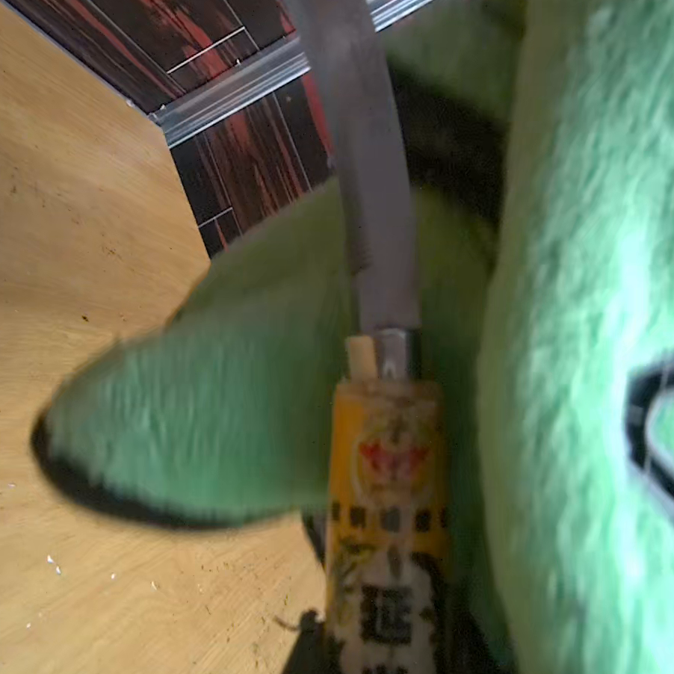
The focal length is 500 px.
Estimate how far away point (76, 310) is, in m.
0.365
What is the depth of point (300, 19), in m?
0.071
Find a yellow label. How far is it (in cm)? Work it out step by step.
Position in the image: (389, 551)
Endpoints: (328, 592), (447, 590)
Apparent span = sqrt((447 - 328)^2 + (592 - 590)^2) = 119 px
Real span: about 1.6 cm
Distance = focal length * real span / apparent span = 500 * 1.6 / 119 = 6.7 cm
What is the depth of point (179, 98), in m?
0.650
